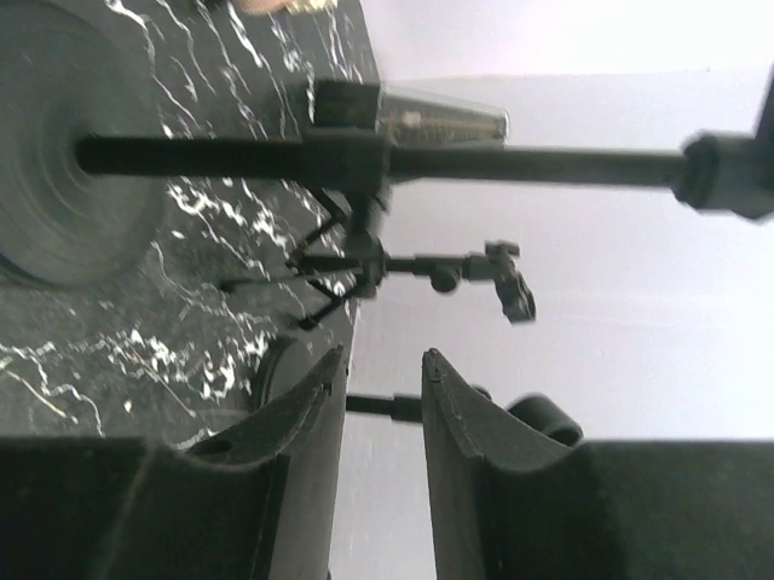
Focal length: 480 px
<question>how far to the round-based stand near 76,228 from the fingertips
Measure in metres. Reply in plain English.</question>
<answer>Measured at the fingertips, my distance to the round-based stand near 76,228 is 0.161 metres.</answer>
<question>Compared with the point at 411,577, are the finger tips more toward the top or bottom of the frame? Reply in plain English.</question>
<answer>The finger tips are nearer the top of the frame than the point at 411,577.</answer>
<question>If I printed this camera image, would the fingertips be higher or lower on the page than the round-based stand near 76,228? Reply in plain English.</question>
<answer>The fingertips are lower in the camera image.</answer>
